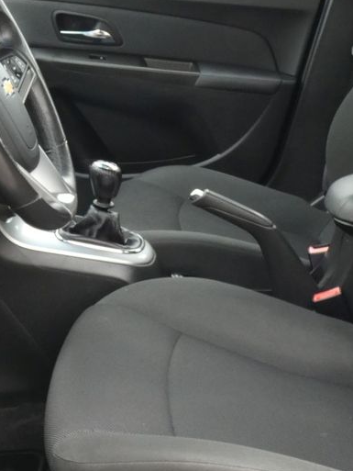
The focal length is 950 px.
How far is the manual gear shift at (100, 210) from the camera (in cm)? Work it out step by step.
Endpoints: (97, 160), (97, 243)
True span ≈ 13.5 cm
Span in pixels = 243 − 160 = 83 px
Depth = focal length × true span ÷ span in pixels = 950 × 13.5 ÷ 83 = 154.5 cm
